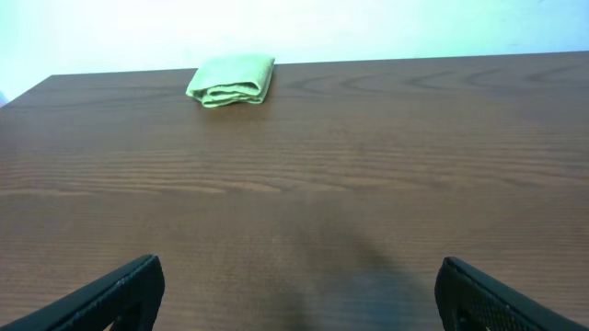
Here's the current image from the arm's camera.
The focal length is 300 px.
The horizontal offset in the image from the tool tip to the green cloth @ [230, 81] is 10.0 cm to the left.
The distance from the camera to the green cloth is 45.2 cm.
